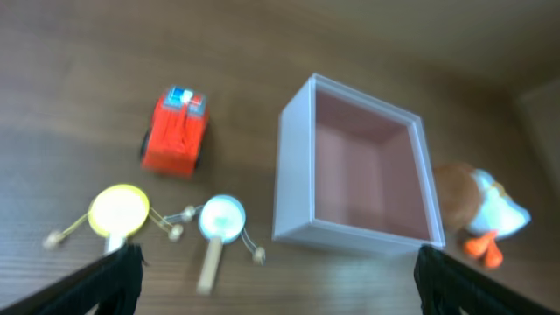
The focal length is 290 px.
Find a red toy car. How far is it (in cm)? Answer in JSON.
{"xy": [170, 151], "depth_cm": 26.7}
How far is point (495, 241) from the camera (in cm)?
53.9
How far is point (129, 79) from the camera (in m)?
0.346
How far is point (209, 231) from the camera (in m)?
0.307
